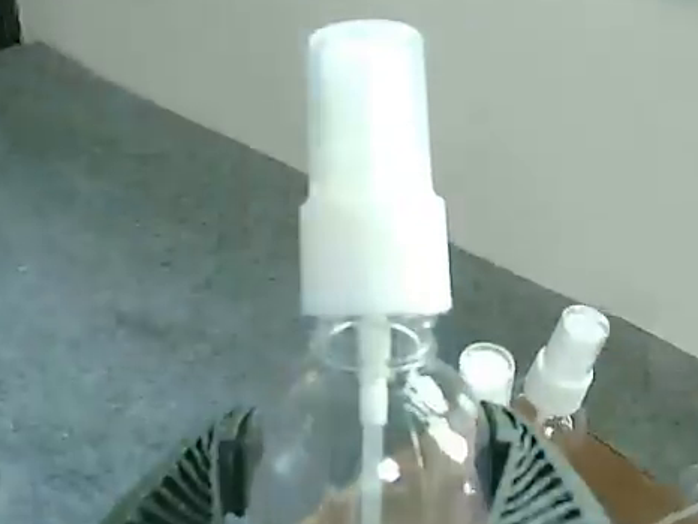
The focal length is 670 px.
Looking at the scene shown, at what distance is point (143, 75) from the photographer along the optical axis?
2.020 feet

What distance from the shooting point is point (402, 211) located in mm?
109

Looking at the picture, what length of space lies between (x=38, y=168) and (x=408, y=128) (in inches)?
18.87

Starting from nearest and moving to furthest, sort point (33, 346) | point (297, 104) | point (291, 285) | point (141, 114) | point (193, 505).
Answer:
1. point (193, 505)
2. point (33, 346)
3. point (291, 285)
4. point (297, 104)
5. point (141, 114)

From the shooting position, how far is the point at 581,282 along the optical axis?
451 mm

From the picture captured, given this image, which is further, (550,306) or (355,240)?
(550,306)

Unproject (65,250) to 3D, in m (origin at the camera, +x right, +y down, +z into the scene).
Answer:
(-0.183, -0.007, 0.451)

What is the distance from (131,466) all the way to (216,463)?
0.818 ft

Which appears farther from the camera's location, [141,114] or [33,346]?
[141,114]

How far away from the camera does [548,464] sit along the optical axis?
10.0 centimetres

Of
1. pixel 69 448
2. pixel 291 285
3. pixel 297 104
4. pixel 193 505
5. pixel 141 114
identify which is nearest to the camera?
pixel 193 505

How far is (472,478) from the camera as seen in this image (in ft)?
0.37

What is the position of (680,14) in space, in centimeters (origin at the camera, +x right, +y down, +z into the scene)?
(16.8, -12.5, 34.0)

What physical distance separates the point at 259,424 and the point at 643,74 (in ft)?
1.09

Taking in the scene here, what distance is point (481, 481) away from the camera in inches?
4.39

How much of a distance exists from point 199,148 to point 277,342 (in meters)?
0.23

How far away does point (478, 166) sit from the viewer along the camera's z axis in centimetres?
45.6

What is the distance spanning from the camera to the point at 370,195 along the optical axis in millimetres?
108

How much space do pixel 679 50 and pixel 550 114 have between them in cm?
8.1

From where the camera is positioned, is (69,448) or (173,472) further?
(69,448)

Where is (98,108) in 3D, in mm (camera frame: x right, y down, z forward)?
(-215, -131, 602)

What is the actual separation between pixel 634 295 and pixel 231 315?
25.9cm

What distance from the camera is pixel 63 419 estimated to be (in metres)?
0.35
